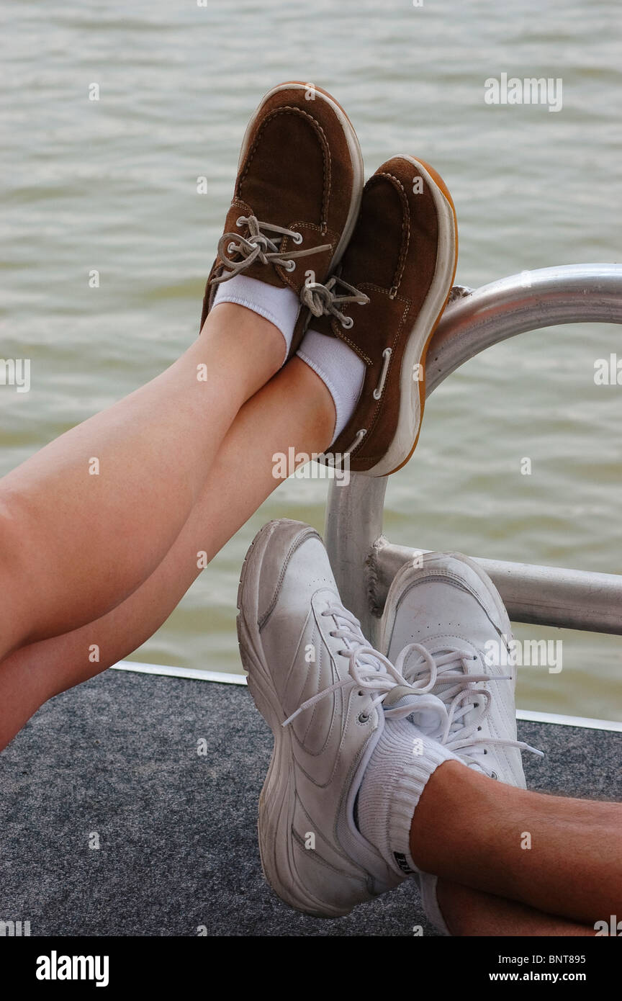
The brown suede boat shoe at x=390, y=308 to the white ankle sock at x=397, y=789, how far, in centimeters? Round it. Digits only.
39
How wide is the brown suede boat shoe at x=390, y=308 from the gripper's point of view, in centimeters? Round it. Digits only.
11
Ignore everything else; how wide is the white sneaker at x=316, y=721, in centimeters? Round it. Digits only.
12
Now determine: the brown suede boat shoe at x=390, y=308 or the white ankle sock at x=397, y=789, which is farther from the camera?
brown suede boat shoe
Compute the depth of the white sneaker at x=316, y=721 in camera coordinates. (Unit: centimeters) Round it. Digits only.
116
